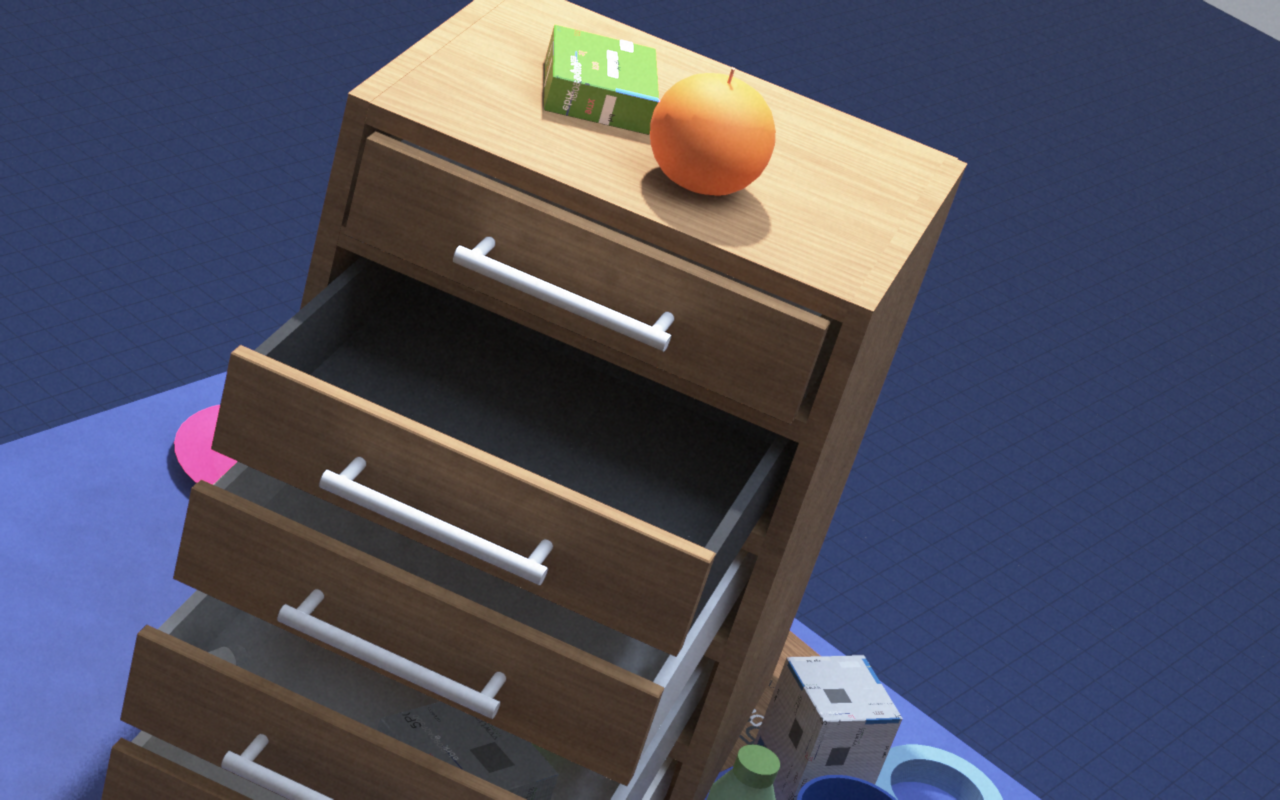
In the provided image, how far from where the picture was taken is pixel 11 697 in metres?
1.702

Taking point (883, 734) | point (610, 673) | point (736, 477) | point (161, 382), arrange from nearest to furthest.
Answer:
point (610, 673) < point (736, 477) < point (883, 734) < point (161, 382)

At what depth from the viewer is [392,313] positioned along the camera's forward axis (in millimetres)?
1693

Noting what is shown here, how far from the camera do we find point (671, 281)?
1.516 meters

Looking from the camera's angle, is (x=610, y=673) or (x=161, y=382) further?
(x=161, y=382)

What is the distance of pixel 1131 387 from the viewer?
4.439m

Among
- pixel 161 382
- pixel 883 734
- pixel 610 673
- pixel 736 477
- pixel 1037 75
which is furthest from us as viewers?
pixel 1037 75

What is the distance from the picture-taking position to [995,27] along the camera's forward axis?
579.3 centimetres

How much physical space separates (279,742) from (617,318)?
33.8cm

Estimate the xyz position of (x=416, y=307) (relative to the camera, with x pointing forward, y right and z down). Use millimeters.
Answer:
(1708, -157, -65)

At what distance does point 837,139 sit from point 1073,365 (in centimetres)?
284.0

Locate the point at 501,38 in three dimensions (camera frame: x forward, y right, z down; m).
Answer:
(1.683, -0.096, -0.250)

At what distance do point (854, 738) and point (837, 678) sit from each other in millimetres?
48

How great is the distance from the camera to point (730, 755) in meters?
1.858

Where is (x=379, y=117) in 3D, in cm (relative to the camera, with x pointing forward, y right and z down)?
(154.9, -16.6, -18.0)

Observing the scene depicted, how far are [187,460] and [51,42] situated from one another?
2.673 metres

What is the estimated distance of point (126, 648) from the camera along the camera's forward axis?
177.7 cm

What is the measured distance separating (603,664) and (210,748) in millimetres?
267

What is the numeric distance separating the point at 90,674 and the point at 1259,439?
3.064 meters

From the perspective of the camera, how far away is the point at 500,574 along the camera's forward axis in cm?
147.0

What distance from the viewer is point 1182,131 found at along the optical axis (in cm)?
555.5

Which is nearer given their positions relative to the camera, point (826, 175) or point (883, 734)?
point (826, 175)
